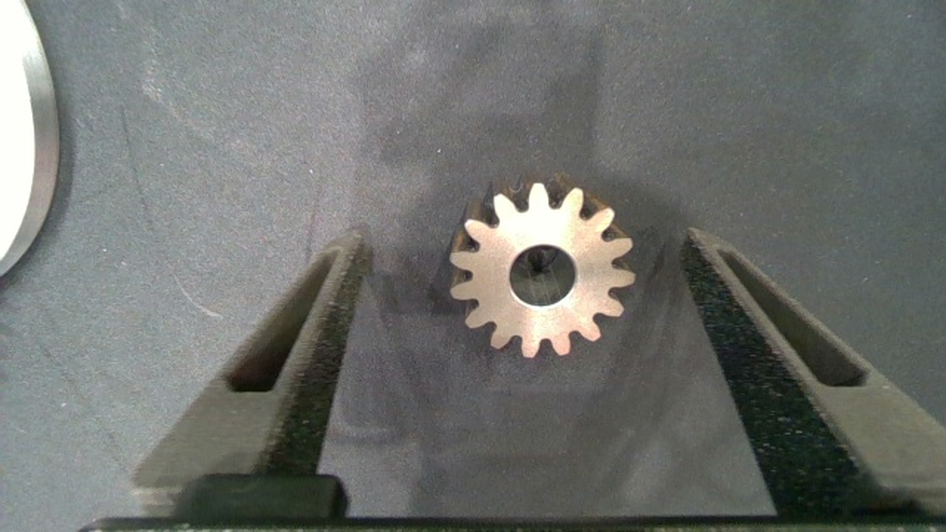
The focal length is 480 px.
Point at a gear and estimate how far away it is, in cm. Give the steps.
Pixel: (547, 237)
Endpoints: (470, 303), (619, 231)
Size in the image = √((619 - 470)² + (303 - 231)²) = 165 px
Actual size ≈ 3.8 cm
Distance from the camera = focal length × actual size / size in the image = 480 × 3.8 / 165 = 11.1 cm
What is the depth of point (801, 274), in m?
0.14
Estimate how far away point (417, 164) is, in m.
0.12
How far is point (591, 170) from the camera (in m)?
0.13
